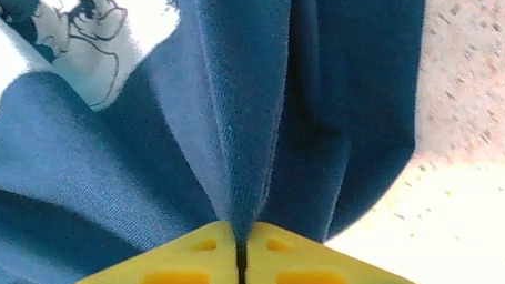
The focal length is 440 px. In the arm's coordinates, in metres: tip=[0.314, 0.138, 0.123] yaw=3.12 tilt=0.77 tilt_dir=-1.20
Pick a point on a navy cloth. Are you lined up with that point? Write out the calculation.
Navy cloth: at (151, 17)
Spot straight below the gripper: (308, 222)
Error right in the picture ≈ -0.080 m
Error up in the picture ≈ 0.097 m
Picture right, in the arm's axes = (cos(yaw), sin(yaw)) = (cos(3.12), sin(3.12)) = (-1.000, 0.022)
Picture up, in the arm's axes = (-sin(yaw), cos(yaw)) = (-0.022, -1.000)
Move = error right · picture right + error up · picture up = -0.080 · (-1.000, 0.022) + 0.097 · (-0.022, -1.000) = (0.078, -0.099) m
Target = tip + move = (0.314, 0.138) + (0.078, -0.099) = (0.392, 0.039) m
Length of the move = √(0.078² + (-0.099)²) = 0.126 m
Lined up (within 0.02 m)? 0.126 ≥ 0.02, so no
